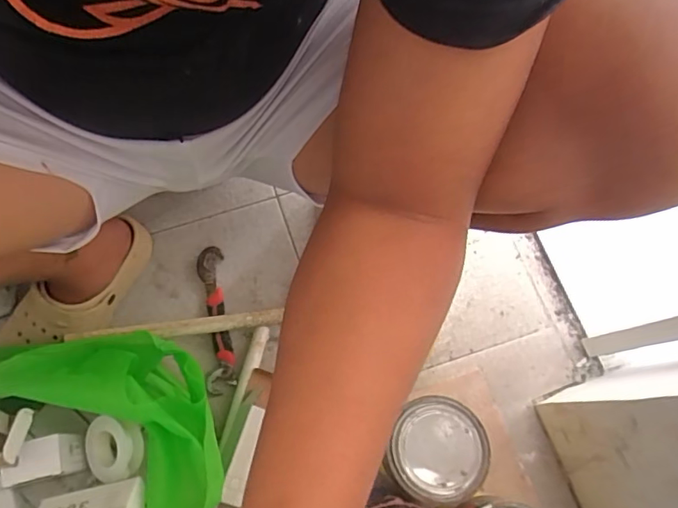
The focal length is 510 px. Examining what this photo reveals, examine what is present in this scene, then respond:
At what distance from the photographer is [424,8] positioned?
246 mm

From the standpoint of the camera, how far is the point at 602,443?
1.857ft

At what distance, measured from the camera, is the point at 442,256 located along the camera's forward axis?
1.001ft

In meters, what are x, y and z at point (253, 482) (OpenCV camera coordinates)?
(-0.043, 0.112, 0.243)

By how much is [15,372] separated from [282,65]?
37.3 cm

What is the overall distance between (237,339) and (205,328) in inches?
2.14

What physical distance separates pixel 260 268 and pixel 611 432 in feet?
1.50

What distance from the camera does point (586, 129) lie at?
0.942 ft

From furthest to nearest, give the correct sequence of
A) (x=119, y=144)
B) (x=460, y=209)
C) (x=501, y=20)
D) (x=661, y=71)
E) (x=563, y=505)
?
(x=563, y=505) > (x=119, y=144) > (x=460, y=209) > (x=661, y=71) > (x=501, y=20)

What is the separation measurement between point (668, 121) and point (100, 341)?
50.9 cm

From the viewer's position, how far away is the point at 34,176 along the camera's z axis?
0.38 meters

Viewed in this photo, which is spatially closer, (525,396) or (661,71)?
(661,71)

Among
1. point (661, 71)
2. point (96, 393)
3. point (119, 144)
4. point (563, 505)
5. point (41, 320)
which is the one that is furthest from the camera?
point (563, 505)

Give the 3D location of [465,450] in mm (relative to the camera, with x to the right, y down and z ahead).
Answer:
(125, 200, 527)

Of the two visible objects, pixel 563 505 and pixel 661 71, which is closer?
pixel 661 71

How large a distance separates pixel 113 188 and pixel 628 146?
0.39 m

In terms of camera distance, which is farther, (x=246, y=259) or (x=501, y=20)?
(x=246, y=259)

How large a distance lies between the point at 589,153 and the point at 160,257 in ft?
1.86

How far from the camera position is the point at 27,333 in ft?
1.97

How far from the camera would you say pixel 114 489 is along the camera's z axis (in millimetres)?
460

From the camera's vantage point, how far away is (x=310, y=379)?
25.7cm

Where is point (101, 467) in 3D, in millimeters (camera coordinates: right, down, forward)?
(-248, 221, 501)

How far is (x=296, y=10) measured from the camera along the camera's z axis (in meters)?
0.39
